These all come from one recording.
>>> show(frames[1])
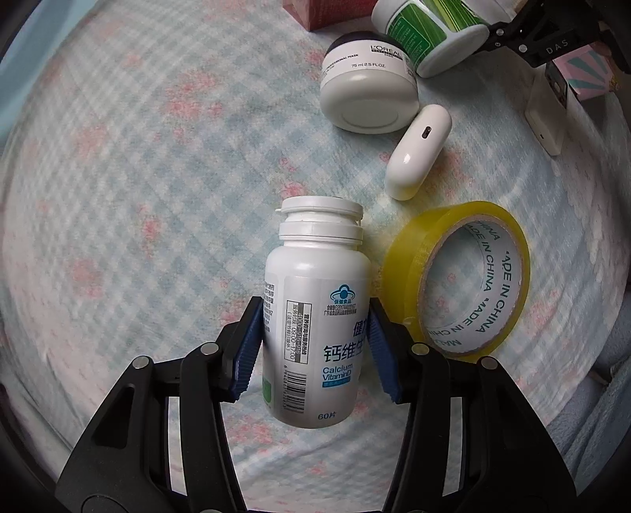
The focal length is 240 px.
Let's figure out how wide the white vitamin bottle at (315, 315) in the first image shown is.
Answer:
4.4 centimeters
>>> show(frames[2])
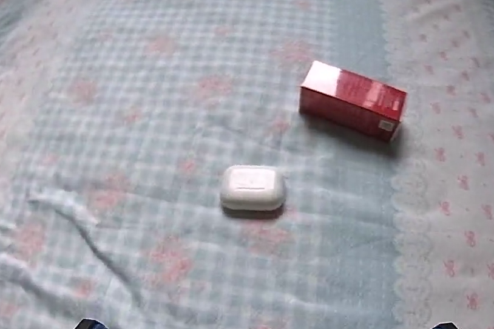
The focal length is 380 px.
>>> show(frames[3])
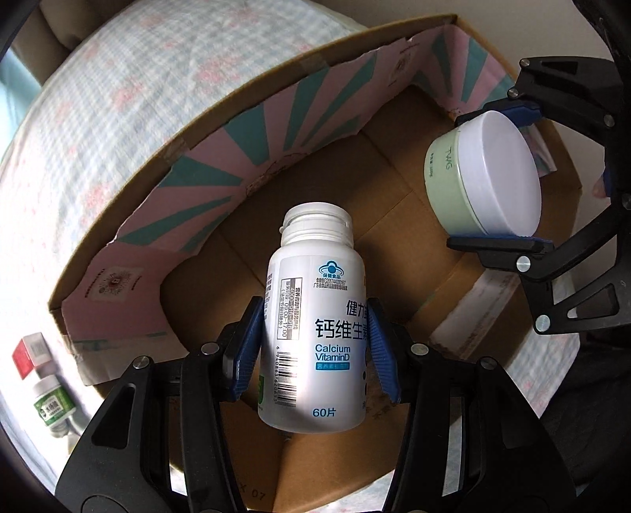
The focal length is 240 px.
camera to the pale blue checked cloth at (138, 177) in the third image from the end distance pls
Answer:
13.1 centimeters
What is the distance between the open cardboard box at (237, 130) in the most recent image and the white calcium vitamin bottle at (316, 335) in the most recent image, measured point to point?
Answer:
8.9 centimeters
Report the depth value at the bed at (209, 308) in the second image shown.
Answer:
31.3 centimeters
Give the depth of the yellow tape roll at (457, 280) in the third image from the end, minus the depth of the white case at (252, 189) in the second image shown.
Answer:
-18.7 centimeters
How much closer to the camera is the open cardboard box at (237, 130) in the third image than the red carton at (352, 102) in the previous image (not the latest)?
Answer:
25.3 centimeters
